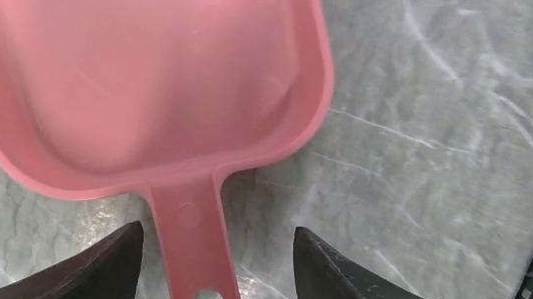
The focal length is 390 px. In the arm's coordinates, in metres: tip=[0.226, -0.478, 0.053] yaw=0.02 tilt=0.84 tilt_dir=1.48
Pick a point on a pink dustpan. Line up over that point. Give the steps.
Pink dustpan: at (150, 71)
Spot straight below the gripper: (218, 233)
Error right in the picture ≈ -0.029 m
Error up in the picture ≈ 0.069 m
Picture right, in the arm's axes = (cos(yaw), sin(yaw)) = (cos(0.02), sin(0.02)) = (1.000, 0.020)
Picture up, in the arm's axes = (-sin(yaw), cos(yaw)) = (-0.020, 1.000)
Move = error right · picture right + error up · picture up = -0.029 · (1.000, 0.020) + 0.069 · (-0.020, 1.000) = (-0.030, 0.068) m
Target = tip + move = (0.226, -0.478) + (-0.030, 0.068) = (0.196, -0.410) m
Distance to move = √((-0.030)² + 0.068²) = 0.074 m
Lined up to begin with (within 0.02 m)? 0.074 ≥ 0.02, so no
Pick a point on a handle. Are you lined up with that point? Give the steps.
Handle: at (187, 209)
Spot straight below the gripper: (218, 233)
Error right in the picture ≈ -0.011 m
Error up in the picture ≈ 0.009 m
Picture right, in the arm's axes = (cos(yaw), sin(yaw)) = (cos(0.02), sin(0.02)) = (1.000, 0.020)
Picture up, in the arm's axes = (-sin(yaw), cos(yaw)) = (-0.020, 1.000)
Move = error right · picture right + error up · picture up = -0.011 · (1.000, 0.020) + 0.009 · (-0.020, 1.000) = (-0.011, 0.009) m
Target = tip + move = (0.226, -0.478) + (-0.011, 0.009) = (0.215, -0.469) m
Distance to move = √((-0.011)² + 0.009²) = 0.014 m
Lined up (within 0.02 m)? 0.014 < 0.02, so yes
